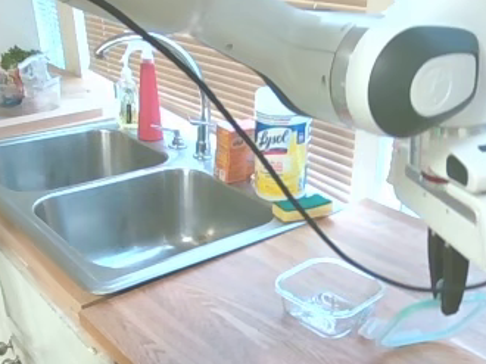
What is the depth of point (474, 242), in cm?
53.3
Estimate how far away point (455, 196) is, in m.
0.553
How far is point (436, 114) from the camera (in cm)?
45.4
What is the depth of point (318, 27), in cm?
49.7
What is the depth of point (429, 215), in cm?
60.9
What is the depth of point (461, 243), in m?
0.557
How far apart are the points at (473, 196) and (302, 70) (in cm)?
18.3
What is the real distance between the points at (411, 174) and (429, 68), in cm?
21.0
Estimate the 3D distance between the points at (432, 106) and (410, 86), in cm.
2.9
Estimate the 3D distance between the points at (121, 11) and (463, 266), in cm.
42.6
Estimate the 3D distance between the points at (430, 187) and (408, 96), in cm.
18.0
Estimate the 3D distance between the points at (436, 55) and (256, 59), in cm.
15.1
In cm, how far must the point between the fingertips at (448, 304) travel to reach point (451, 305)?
1.0
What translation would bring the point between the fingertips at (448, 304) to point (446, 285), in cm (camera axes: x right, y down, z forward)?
-1.2, -2.2, -3.2
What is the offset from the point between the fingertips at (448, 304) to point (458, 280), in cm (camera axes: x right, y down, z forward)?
0.0, -2.7, -3.3
